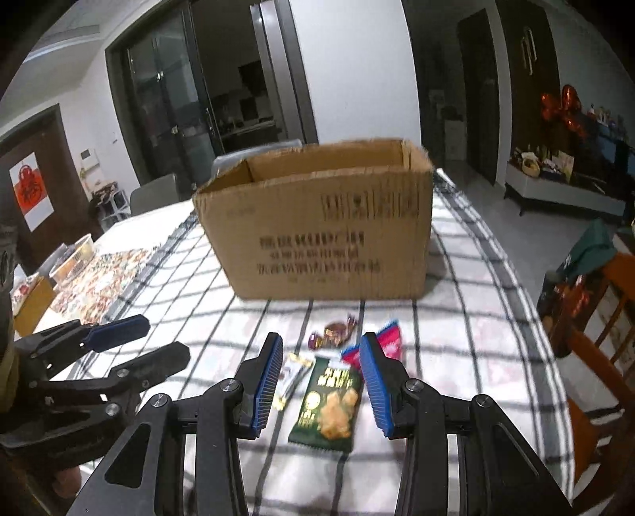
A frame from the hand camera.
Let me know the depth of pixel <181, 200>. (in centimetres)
About 81.1 centimetres from the camera.
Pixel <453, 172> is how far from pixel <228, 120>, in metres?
They're about 3.371 metres apart.
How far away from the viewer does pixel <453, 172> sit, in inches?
97.6 inches from the camera.
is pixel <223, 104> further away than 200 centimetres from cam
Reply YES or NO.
YES
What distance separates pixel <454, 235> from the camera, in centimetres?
The depth is 34.7 centimetres.
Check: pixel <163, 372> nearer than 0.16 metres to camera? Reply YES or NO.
YES
